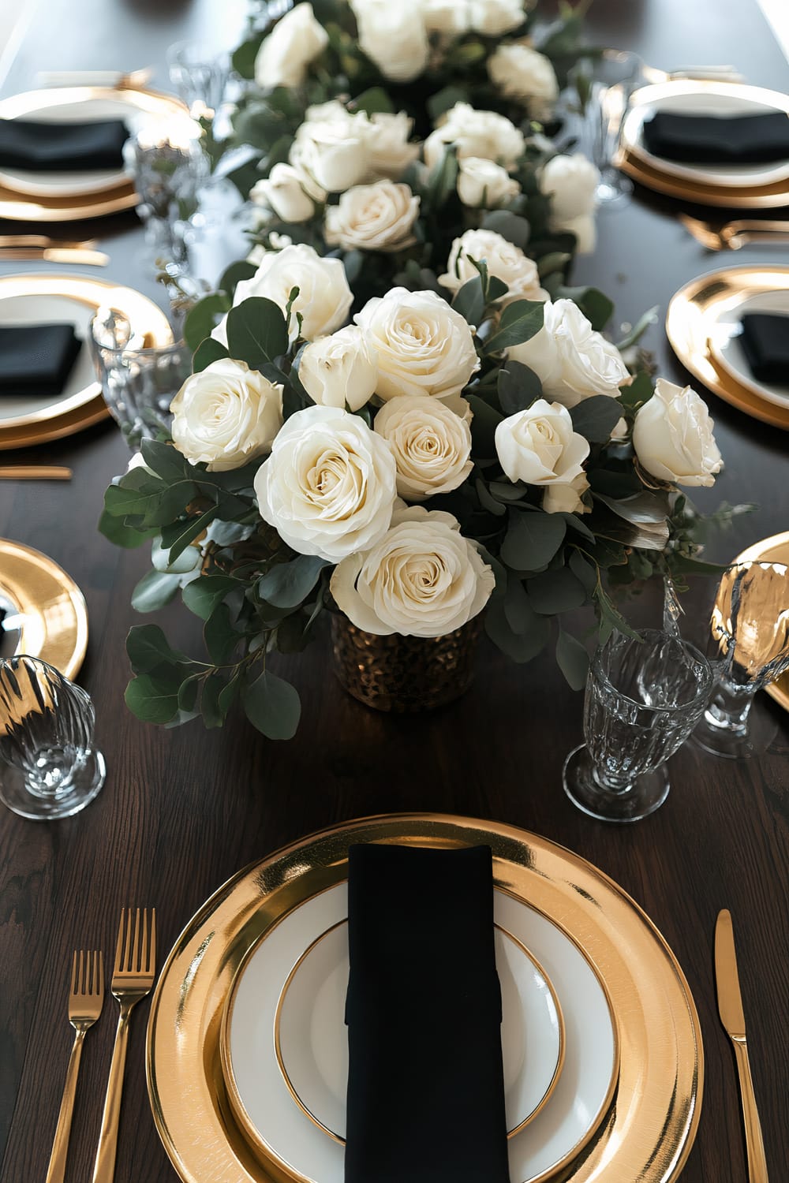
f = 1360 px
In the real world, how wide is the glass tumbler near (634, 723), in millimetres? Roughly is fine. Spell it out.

Seventy-three millimetres

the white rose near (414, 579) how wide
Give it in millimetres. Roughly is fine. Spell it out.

Eighty-nine millimetres

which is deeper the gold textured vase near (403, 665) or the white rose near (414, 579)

The gold textured vase

